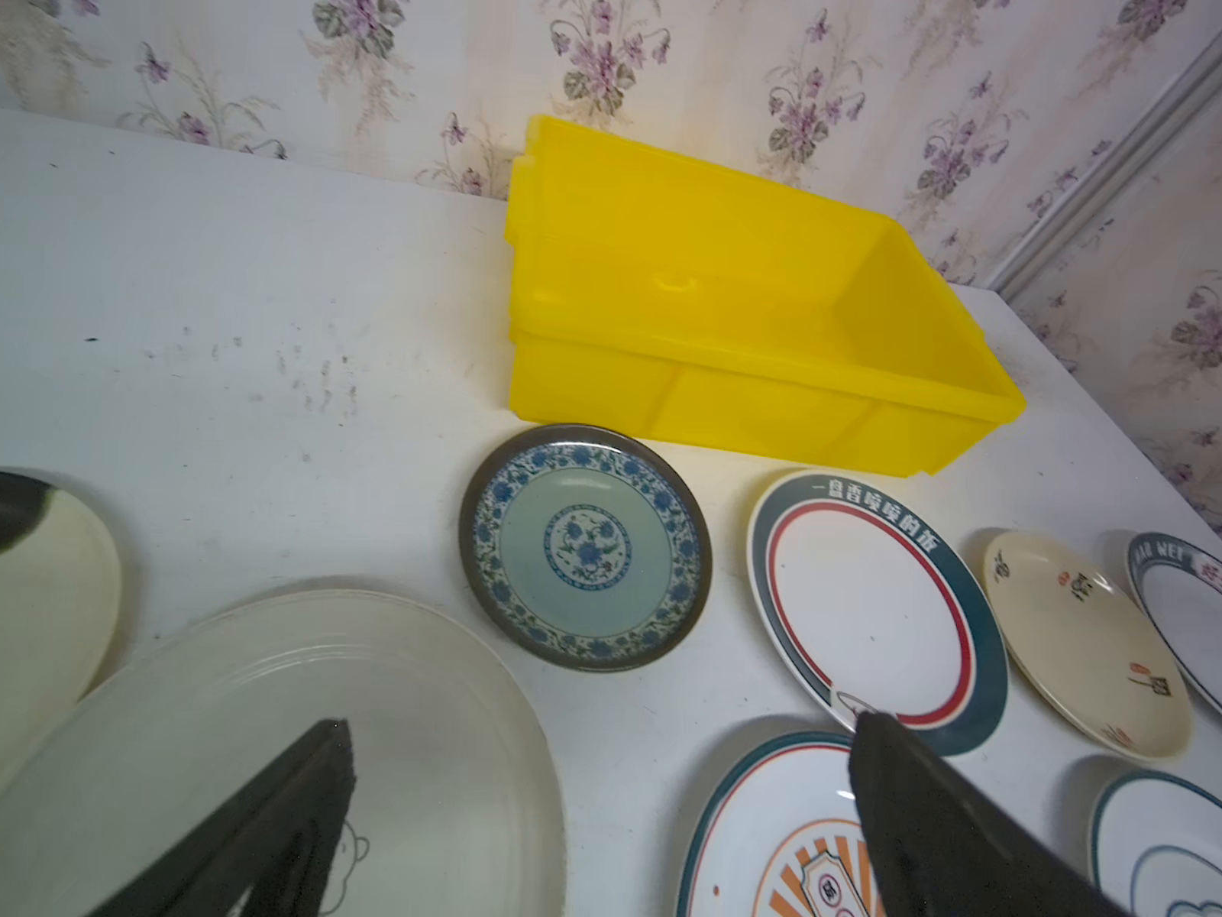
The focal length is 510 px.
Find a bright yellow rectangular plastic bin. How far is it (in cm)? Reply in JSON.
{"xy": [739, 313], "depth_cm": 50.0}
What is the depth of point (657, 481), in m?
0.34
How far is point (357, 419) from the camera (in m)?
0.32
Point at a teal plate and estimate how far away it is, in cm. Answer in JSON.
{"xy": [581, 533], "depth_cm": 31.2}
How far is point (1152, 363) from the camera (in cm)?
63.2
